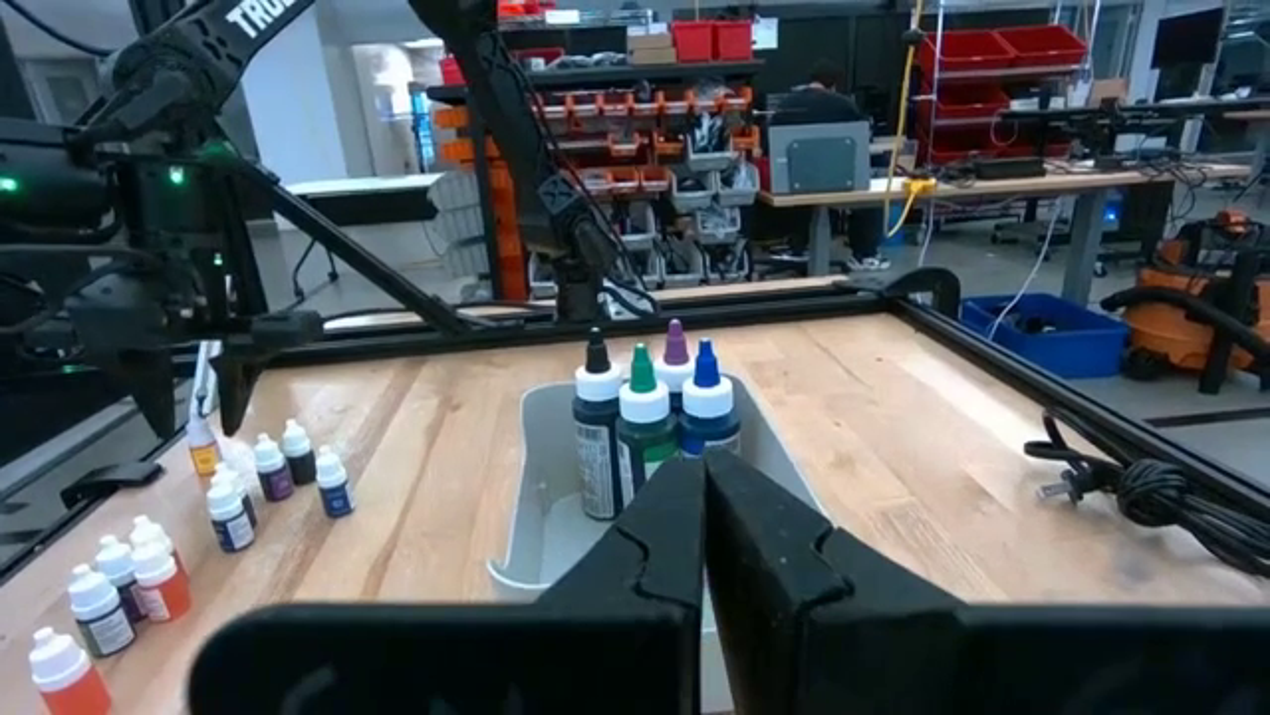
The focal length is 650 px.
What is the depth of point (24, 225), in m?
0.39
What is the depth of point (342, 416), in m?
0.58
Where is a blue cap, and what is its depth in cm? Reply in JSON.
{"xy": [707, 364], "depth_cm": 34.5}
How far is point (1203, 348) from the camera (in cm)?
223.5
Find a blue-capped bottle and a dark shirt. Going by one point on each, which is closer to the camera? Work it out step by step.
Blue-capped bottle: at (707, 424), depth ≈ 34.7 cm
Dark shirt: at (814, 106), depth ≈ 236.4 cm
Compare the depths: 34.7 < 236.4
Closer: blue-capped bottle
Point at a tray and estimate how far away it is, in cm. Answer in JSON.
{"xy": [552, 535], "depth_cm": 39.2}
